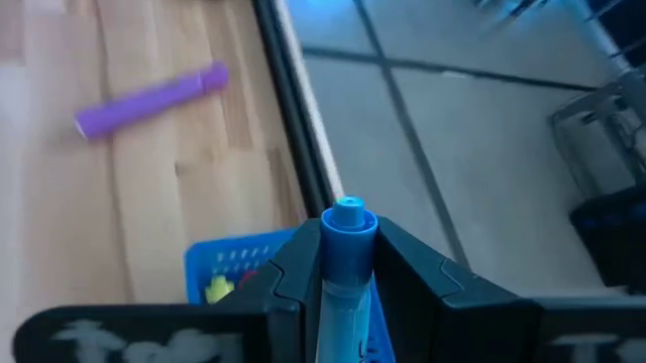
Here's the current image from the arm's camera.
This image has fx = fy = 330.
Q: If a fog effect that thickens with distance were added to this image, which of the pink marker at pixel (102,119) or the blue marker at pixel (348,223) would look more washed out?
A: The pink marker
Q: Suppose the image were accidentally flipped left-to-right. On which side of centre would the pink marker at pixel (102,119) then be, right or left?
A: Right
Q: If the camera's far clipping plane were pulled steadily inward, which of the pink marker at pixel (102,119) or the blue marker at pixel (348,223) would get clipped first?
A: The pink marker
Q: In a top-to-bottom list of what's in the photo, would the blue marker at pixel (348,223) be placed ahead of the pink marker at pixel (102,119)?
A: No
Q: Interpolating halfway from the blue marker at pixel (348,223) toward the pink marker at pixel (102,119), is the new point to the right or left of where you started?
A: Left
